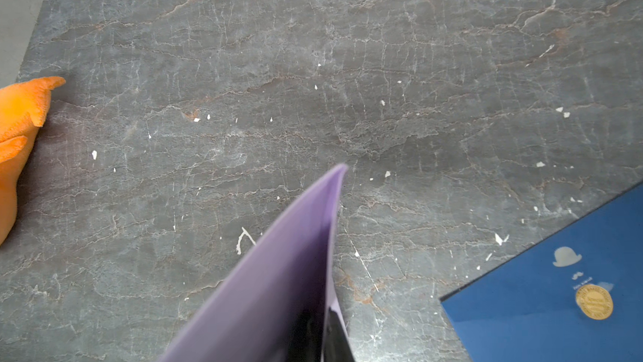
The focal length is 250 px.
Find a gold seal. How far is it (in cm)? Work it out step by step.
Pixel: (595, 302)
Opposite edges: (580, 307), (610, 296)
Size in the image = sqrt((610 - 580)^2 + (307 - 296)^2) = 32 px
Real size: about 2.6 cm
Depth = focal length * real size / size in the image = 250 * 2.6 / 32 = 20.3 cm
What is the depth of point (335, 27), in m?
0.274
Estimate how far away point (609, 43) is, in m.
0.240
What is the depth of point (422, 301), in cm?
22.3
